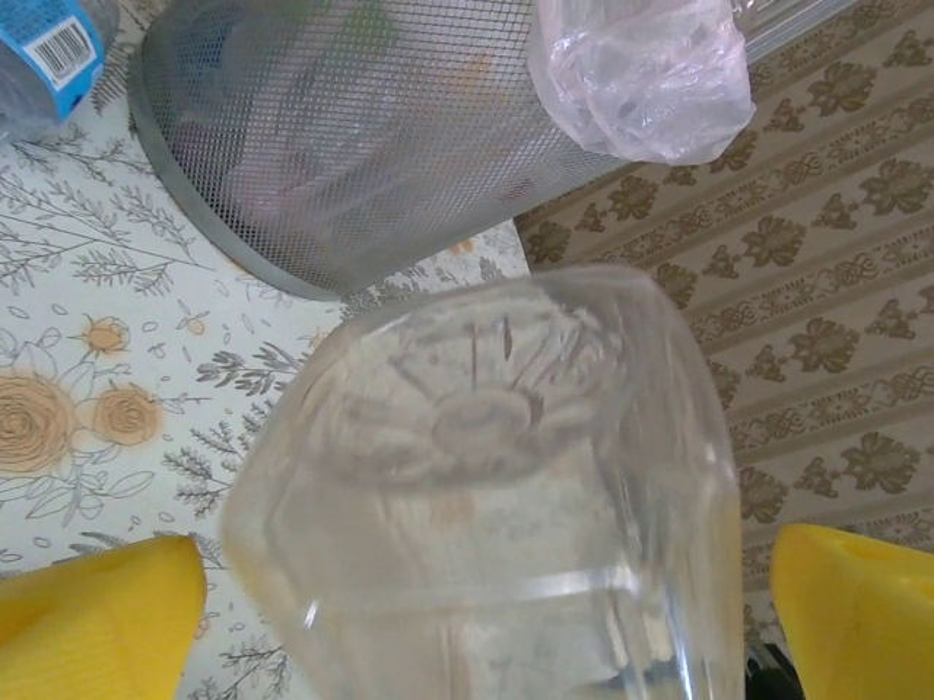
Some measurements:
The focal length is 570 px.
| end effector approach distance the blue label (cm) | 21 |
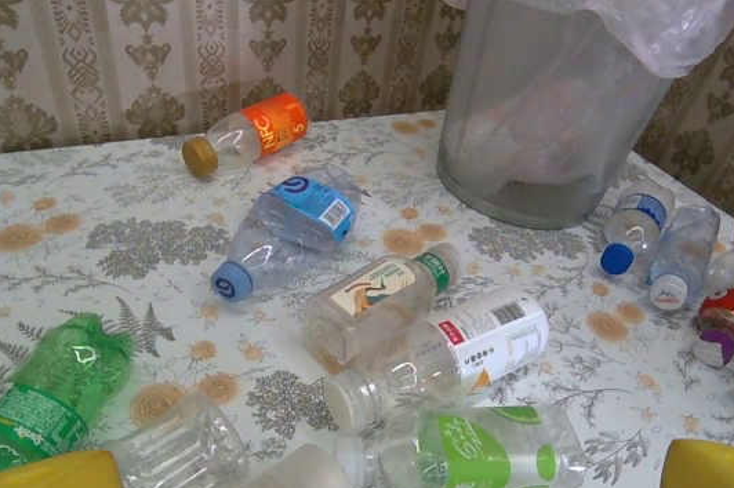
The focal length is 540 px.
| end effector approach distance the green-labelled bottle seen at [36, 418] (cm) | 17 |
